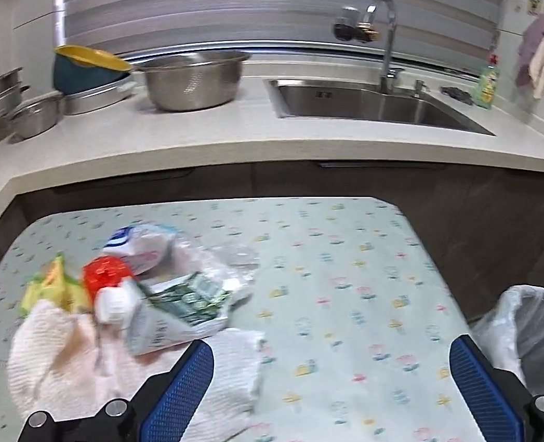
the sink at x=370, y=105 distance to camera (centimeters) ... 98
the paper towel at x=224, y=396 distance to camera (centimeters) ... 22
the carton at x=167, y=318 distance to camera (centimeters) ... 22
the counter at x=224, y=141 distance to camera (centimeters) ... 53
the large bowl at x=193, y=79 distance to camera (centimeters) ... 62
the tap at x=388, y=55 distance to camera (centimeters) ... 86
